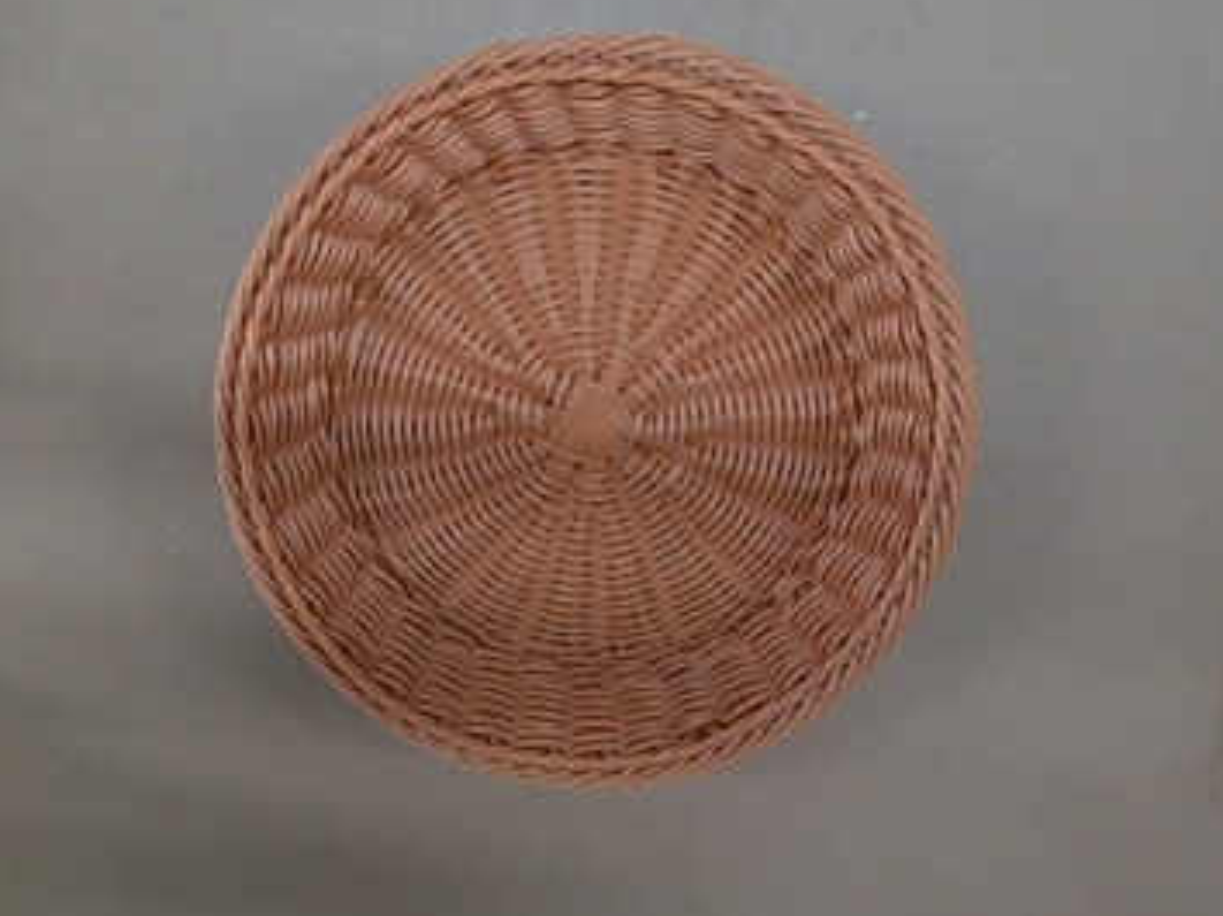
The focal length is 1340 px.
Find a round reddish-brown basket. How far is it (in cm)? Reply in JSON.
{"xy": [595, 388], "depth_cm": 55.5}
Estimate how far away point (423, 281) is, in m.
0.543
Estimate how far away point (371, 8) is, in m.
0.524
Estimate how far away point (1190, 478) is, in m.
0.575
